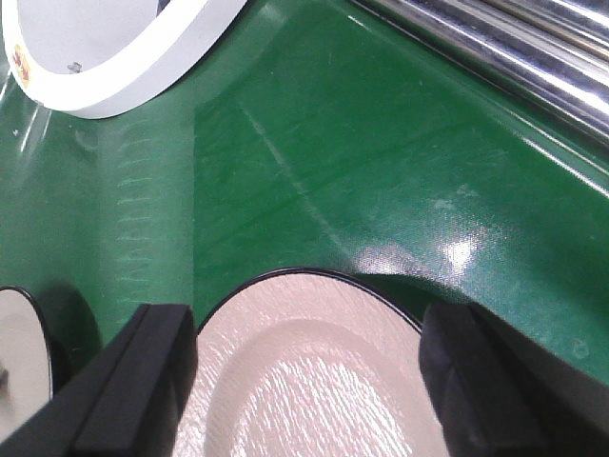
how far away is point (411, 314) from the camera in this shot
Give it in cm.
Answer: Estimated at 22.7 centimetres.
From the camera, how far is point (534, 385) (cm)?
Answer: That's 7.9 centimetres.
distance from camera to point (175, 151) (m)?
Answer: Looks like 0.424 metres.
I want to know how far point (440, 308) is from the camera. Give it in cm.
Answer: Somewhere near 10.8 centimetres.
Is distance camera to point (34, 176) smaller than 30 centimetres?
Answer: No
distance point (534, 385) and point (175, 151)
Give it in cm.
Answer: Around 38.8 centimetres.
